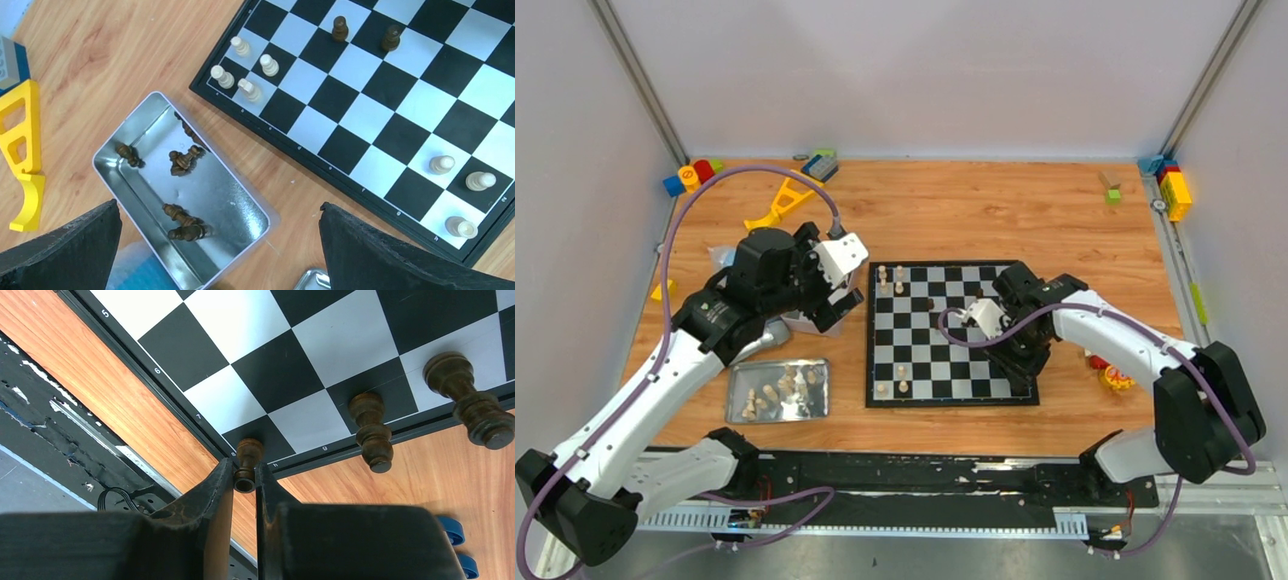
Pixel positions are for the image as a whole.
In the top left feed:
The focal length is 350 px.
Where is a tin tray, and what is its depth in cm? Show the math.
Position in the image: (140, 206)
Endpoints: (118, 128), (234, 261)
Span in pixels = sqrt((234 - 118)**2 + (261 - 128)**2) = 176 px
True span ~ 19.6 cm
Distance = focal length * true span / span in pixels = 350 * 19.6 / 176 = 39.0 cm
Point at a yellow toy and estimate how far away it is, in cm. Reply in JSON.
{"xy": [24, 147], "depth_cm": 49.0}
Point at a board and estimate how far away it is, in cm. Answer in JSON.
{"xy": [389, 125], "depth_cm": 31.5}
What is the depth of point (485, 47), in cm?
29.5
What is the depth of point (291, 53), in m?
0.35
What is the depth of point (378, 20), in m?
0.33
